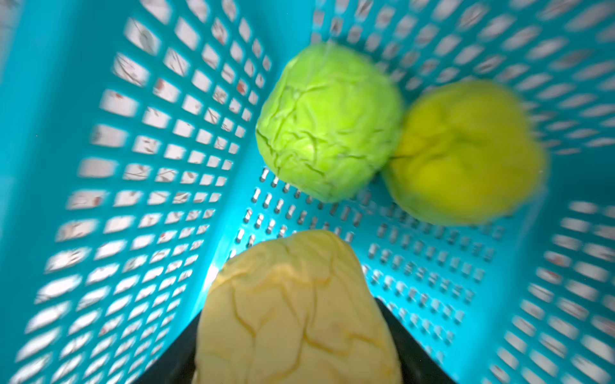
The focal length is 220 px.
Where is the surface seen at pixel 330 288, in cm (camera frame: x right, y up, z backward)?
(1.0, -2.7, -6.2)

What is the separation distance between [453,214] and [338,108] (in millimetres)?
67

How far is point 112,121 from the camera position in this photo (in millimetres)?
70

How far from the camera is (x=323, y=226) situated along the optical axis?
0.153 meters

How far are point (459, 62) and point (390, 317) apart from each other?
0.114 metres

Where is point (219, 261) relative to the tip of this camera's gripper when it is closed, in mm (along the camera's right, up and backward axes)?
(-55, -1, -64)

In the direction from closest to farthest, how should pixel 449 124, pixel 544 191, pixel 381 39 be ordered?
1. pixel 449 124
2. pixel 381 39
3. pixel 544 191

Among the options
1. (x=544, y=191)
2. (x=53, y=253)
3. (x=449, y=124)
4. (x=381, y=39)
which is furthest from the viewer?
(x=544, y=191)

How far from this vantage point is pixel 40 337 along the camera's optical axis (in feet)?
0.250

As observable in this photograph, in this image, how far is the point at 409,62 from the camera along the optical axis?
0.116 m

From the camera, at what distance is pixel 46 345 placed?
79 millimetres

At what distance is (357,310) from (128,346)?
13.7 centimetres

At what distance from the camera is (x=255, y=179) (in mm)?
154

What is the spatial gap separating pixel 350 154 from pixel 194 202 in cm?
9.0

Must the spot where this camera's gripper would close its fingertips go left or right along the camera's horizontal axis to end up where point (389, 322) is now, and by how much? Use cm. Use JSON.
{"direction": "right", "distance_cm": 3.1}

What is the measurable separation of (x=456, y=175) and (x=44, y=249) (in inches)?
5.76

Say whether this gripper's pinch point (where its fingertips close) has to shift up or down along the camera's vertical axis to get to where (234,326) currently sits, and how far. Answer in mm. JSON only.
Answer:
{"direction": "up", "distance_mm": 17}

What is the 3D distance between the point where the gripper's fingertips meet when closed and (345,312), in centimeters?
4.3

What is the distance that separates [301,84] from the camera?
87 millimetres

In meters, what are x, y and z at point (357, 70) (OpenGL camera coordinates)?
(0.024, 0.043, -0.085)

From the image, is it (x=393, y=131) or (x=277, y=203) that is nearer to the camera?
(x=393, y=131)

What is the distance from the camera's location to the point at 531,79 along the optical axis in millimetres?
98

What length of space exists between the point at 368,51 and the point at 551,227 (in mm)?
155

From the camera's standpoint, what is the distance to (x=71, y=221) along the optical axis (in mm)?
71

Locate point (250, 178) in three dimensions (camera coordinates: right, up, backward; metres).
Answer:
(-0.033, 0.005, -0.154)

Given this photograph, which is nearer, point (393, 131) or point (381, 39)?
point (393, 131)

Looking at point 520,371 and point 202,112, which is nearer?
point 202,112
